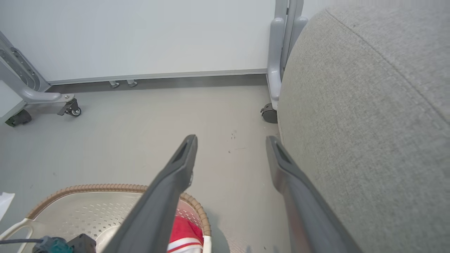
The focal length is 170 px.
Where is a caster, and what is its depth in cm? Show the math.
Position in the image: (270, 114)
Opposite edges: (265, 105), (274, 123)
Size in the image = √((274 - 265)² + (123 - 105)²) = 20 px
Actual size ≈ 6.1 cm
Depth = focal length × actual size / size in the image = 170 × 6.1 / 20 = 51.9 cm
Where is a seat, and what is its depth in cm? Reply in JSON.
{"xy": [369, 105], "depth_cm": 13.0}
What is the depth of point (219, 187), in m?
0.42
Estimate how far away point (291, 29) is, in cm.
51.3
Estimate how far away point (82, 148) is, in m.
0.55
